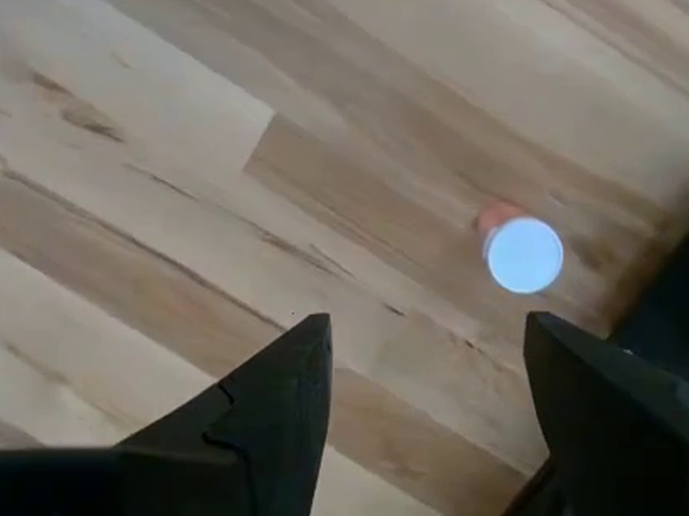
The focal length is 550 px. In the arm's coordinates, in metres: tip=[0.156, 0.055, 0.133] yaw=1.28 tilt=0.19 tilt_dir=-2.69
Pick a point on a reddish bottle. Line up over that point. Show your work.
Reddish bottle: pixel (521, 252)
Going straight down, the gripper lands at: (449, 210)
Error right in the image ~ 0.027 m
Error up in the image ~ -0.003 m
Image right, in the arm's axes = (cos(yaw), sin(yaw)) = (cos(1.28), sin(1.28)) = (0.287, 0.958)
Image up, in the arm's axes = (-sin(yaw), cos(yaw)) = (-0.958, 0.287)
Move = error right * image right + error up * image up = 0.027 * (0.287, 0.958) + (-0.003) * (-0.958, 0.287) = (0.011, 0.025) m
Target = tip + move = (0.156, 0.055) + (0.011, 0.025) = (0.167, 0.080) m
Length of the move = sqrt(0.011**2 + 0.025**2) = 0.027 m
Already lined up (within 0.02 m)? 0.027 >= 0.02, so no
